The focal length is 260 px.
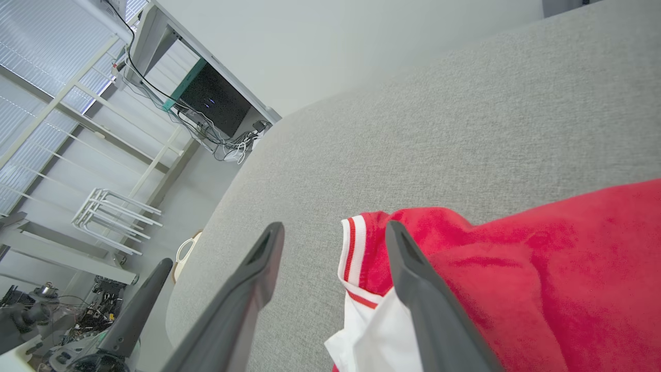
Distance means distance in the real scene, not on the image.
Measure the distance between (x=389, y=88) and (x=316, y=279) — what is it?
0.925ft

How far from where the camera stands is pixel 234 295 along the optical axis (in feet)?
0.24

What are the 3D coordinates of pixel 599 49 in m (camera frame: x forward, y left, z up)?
(0.184, -0.209, 0.122)

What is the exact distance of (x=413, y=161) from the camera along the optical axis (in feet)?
0.79

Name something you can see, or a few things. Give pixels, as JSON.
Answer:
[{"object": "garment", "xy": [516, 258]}]

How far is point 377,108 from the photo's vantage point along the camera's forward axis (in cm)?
35.0

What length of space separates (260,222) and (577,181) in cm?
35.0

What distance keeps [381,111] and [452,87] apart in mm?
91

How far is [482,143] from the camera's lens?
20.2cm

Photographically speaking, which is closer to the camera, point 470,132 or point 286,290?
point 470,132

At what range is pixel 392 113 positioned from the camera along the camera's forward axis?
0.32 meters

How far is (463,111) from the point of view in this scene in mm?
239

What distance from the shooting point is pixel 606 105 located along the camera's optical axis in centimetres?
15.6

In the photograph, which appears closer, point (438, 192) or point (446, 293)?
point (446, 293)

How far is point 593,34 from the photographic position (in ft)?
0.64

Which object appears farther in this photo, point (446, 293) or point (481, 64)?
point (481, 64)

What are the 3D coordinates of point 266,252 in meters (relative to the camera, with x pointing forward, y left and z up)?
(0.090, 0.022, -0.016)

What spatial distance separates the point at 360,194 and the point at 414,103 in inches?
5.30
